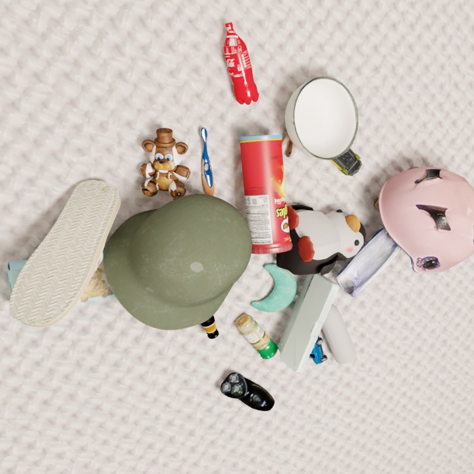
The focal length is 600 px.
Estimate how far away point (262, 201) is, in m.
1.081
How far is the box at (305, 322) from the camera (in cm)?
124.5
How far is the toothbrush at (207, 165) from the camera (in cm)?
111.0
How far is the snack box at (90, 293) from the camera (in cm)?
103.4
